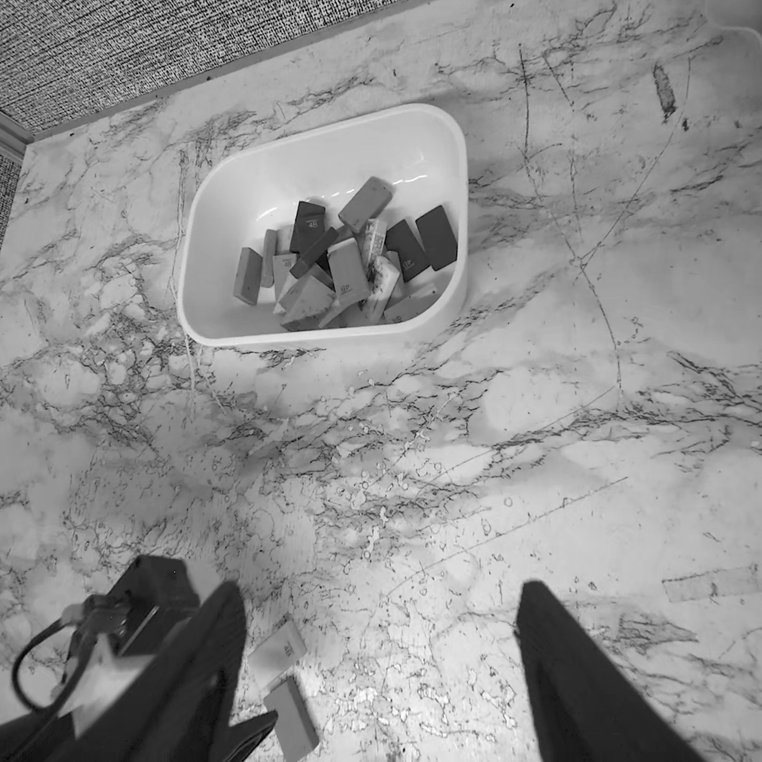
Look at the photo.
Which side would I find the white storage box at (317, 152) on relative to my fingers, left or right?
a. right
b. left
b. left
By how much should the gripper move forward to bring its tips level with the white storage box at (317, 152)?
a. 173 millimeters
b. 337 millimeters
b. 337 millimeters
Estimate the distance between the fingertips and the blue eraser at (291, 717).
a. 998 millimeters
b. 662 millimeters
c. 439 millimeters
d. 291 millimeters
d. 291 millimeters
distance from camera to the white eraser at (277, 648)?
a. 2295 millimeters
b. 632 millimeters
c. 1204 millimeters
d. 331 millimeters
d. 331 millimeters
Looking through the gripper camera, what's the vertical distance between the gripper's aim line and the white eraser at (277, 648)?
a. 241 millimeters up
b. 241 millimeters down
b. 241 millimeters down
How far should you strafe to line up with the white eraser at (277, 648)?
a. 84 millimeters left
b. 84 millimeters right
a. 84 millimeters left
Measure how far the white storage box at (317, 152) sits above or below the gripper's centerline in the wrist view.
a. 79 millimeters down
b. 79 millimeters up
b. 79 millimeters up
